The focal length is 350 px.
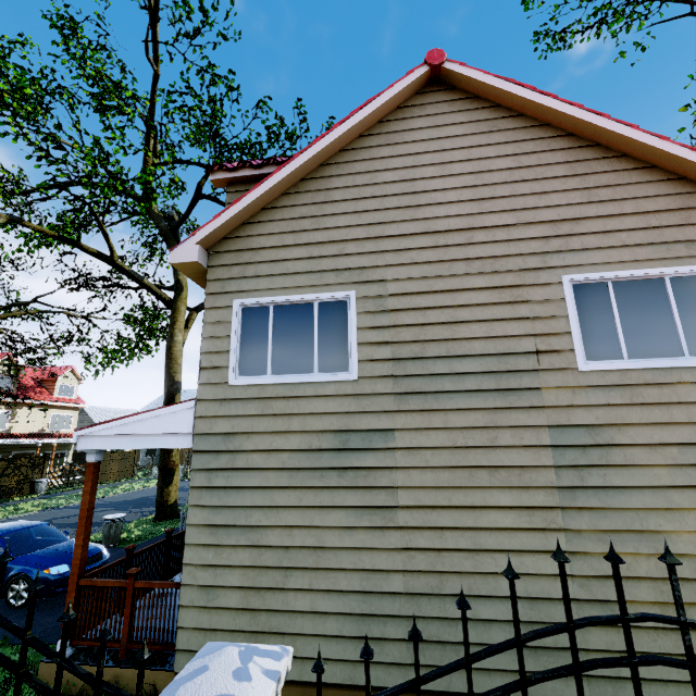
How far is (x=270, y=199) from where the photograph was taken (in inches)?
235

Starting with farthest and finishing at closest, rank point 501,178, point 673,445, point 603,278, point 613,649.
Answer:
1. point 501,178
2. point 603,278
3. point 673,445
4. point 613,649

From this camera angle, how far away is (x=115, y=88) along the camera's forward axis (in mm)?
10469

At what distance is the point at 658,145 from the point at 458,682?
299 inches

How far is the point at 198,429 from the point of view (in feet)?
17.2

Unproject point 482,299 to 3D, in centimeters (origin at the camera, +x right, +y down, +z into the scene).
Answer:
(197, -71, 511)

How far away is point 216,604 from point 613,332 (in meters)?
6.53

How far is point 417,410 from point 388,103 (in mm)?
5173

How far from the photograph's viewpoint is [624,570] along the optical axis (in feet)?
13.5

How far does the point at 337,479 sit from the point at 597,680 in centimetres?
364

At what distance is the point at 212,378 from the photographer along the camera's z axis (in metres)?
5.40

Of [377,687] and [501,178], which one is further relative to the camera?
[501,178]

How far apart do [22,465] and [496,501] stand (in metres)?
28.8

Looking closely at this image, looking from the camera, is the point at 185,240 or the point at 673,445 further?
the point at 185,240

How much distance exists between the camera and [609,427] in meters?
4.50

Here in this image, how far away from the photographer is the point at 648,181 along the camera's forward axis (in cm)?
519

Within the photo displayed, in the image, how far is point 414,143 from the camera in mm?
5914

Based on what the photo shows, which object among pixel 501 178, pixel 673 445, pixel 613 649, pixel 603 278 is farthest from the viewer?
pixel 501 178

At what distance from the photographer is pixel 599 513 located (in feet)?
14.1

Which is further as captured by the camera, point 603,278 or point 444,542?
point 603,278

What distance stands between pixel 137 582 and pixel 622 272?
822 cm

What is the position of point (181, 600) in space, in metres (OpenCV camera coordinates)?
(-2.26, 3.42, 4.70)

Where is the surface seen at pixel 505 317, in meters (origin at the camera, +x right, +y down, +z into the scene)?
(2.26, -0.45, 5.01)
